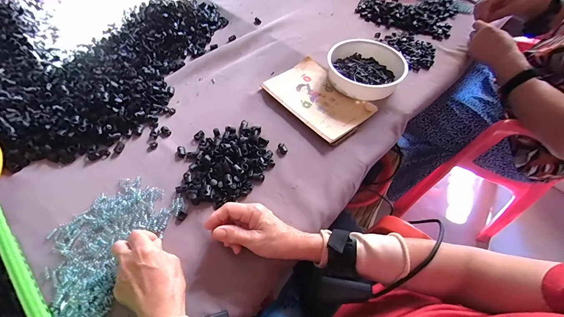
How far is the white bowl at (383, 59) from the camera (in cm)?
57.6
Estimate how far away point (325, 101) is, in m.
0.55
